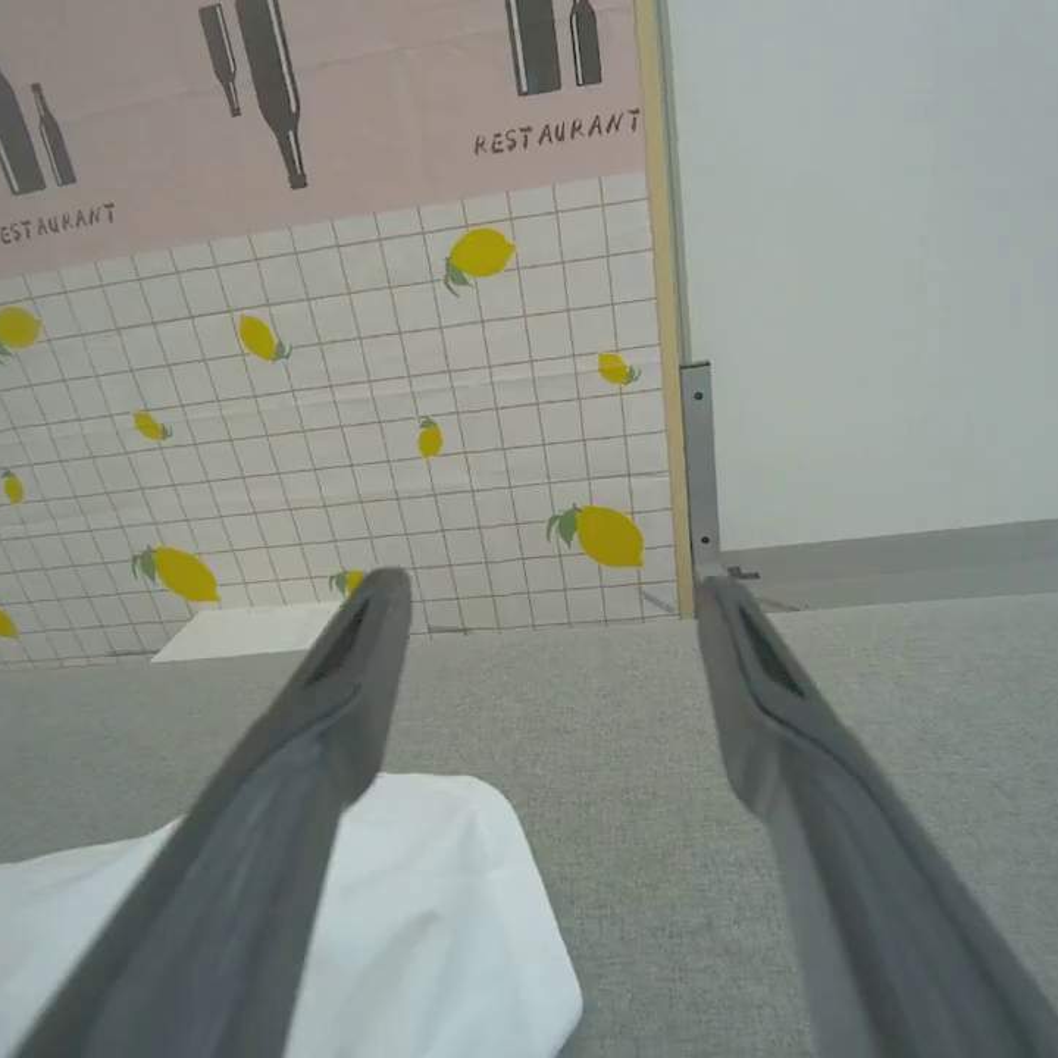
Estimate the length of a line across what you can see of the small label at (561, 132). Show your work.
Real span ~ 17.1 cm
Edges: (474, 146), (638, 120)
Span in the image = sqrt((638 - 474)**2 + (146 - 120)**2) = 166 px
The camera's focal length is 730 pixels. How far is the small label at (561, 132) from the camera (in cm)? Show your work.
Depth = focal length * real span / span in the image = 730 * 17.1 / 166 = 75.2 cm
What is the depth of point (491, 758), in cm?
31.7
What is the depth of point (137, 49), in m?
0.749
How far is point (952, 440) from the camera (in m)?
0.996
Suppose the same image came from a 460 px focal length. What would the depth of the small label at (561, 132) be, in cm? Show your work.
Depth = focal length * real span / span in the image = 460 * 17.1 / 166 = 47.4 cm
